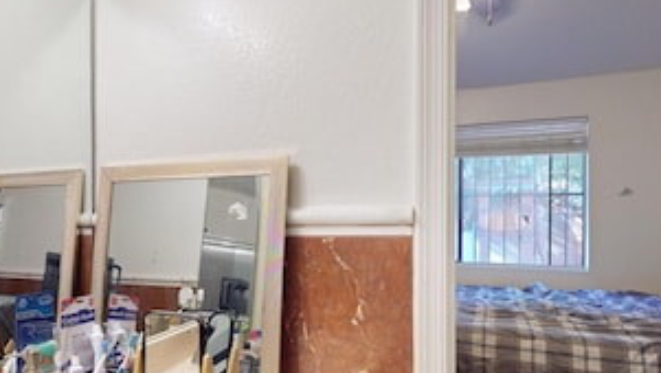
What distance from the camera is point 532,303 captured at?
10.4ft

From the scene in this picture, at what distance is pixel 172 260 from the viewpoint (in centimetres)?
103

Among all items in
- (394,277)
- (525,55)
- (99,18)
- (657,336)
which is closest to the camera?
(394,277)

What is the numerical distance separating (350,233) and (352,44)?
1.13 ft

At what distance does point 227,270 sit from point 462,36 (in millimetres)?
3253

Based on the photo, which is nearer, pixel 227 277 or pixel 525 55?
pixel 227 277

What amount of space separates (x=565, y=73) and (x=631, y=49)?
451mm

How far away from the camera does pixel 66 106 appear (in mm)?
1072

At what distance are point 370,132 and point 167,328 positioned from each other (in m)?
0.56

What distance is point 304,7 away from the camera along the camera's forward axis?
3.36 feet

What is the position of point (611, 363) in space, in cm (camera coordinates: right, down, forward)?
(105, 71, 227)

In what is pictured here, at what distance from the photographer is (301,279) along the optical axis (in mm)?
979

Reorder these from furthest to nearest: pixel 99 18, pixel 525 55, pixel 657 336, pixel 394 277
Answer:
pixel 525 55 > pixel 657 336 > pixel 99 18 > pixel 394 277

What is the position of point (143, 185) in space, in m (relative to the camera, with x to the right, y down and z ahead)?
(-0.41, 0.00, 1.05)

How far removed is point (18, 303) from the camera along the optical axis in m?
0.93

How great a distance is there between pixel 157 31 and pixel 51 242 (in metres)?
0.52

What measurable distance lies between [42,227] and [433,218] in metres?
0.79

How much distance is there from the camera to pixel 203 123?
1.05 m

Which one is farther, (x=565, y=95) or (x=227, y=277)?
(x=565, y=95)

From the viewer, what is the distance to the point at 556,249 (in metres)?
4.75

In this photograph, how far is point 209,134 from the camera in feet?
3.45

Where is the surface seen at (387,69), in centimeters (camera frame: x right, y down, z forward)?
(8, -20, 98)

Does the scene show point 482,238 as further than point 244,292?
Yes
